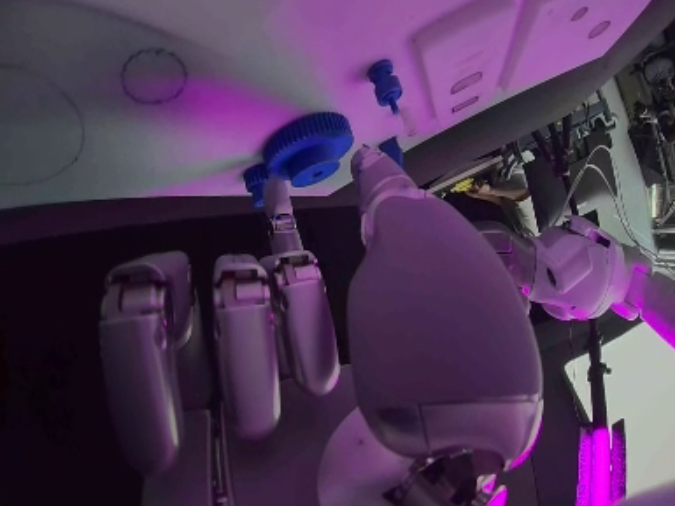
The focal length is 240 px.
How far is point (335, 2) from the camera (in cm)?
6.6
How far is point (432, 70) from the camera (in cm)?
11.1
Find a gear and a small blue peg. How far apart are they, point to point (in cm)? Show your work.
Gear: at (307, 147), depth ≈ 13.9 cm
Small blue peg: at (388, 79), depth ≈ 10.6 cm
Gap across the image ≈ 4.8 cm
Depth gap = 13.9 - 10.6 = 3.3 cm
Distance = √(gap across the image² + depth gap²) = √(4.8² + 3.3²) = 5.8 cm
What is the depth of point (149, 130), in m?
0.078
